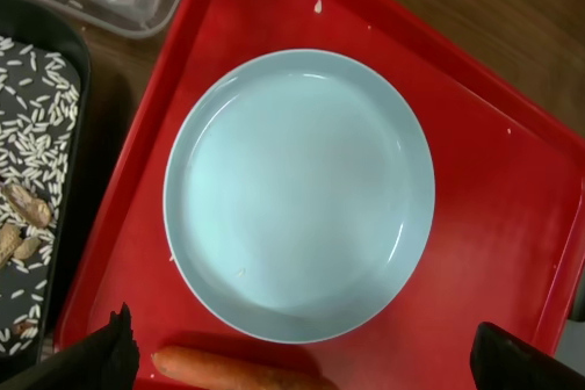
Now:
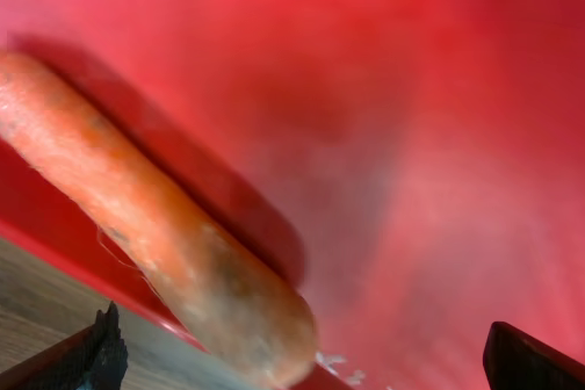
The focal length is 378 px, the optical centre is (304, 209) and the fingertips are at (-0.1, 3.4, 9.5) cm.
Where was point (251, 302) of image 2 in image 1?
[294, 389]
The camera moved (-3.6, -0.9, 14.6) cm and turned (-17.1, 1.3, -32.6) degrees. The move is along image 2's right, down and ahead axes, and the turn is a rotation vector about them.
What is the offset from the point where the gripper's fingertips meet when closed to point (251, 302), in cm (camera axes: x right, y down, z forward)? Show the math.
Same point in image 1: (294, 389)
Lens distortion: small
Without the rotation = (294, 389) rotated by (17.1, -1.3, 32.6) degrees = (229, 238)
Disparity in y = 238 - 302 = -64 px
Pixels from centre = 238 - 209 = 29 px
Depth = (focal length * move down - pixels from centre * move ahead) / disparity = (378 * (-0.9) - 29 * 14.6) / (-64) = (-340.2 - 423.4) / (-64) = -763.6 / (-64) = 11.9 cm
Right of the camera = (x - centre x) * depth / focal length = (251 - 304) * 11.9 / 378 = -1.7 cm
Down from the camera = (y - centre y) * depth / focal length = (302 - 209) * 11.9 / 378 = 2.9 cm
Offset = (right, down, depth) - fingertips = (-1.7, 2.9, 11.9) - (-0.1, 3.4, 9.5) = (-1.6, -0.5, 2.4) cm
Would closing now pinch that exact spot? no
